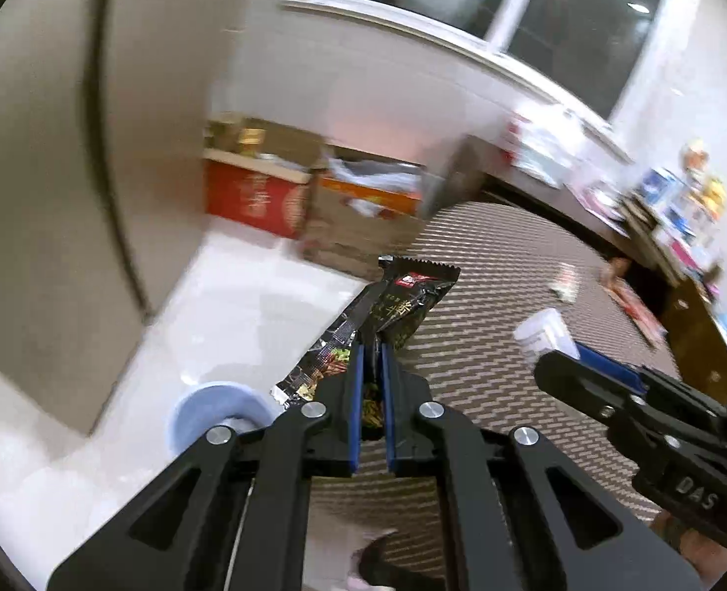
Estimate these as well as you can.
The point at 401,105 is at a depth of 39 inches.
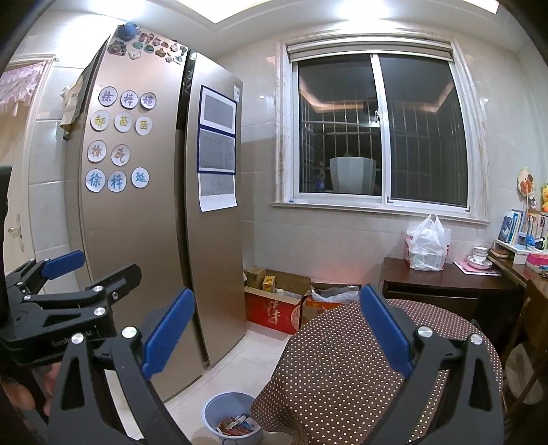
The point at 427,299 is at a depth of 31 inches.
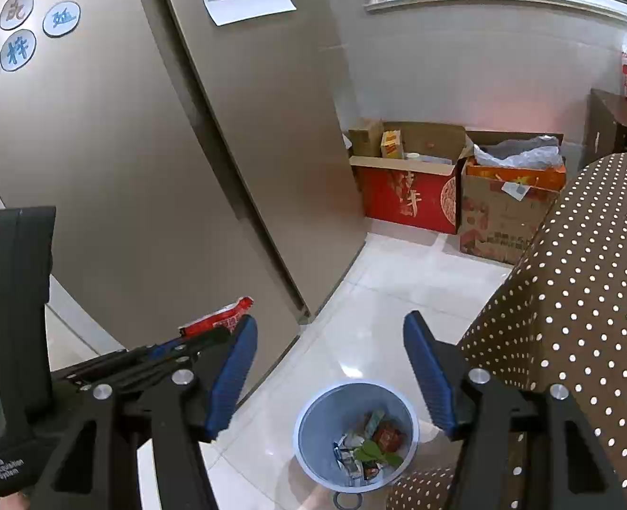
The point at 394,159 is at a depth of 42 inches.
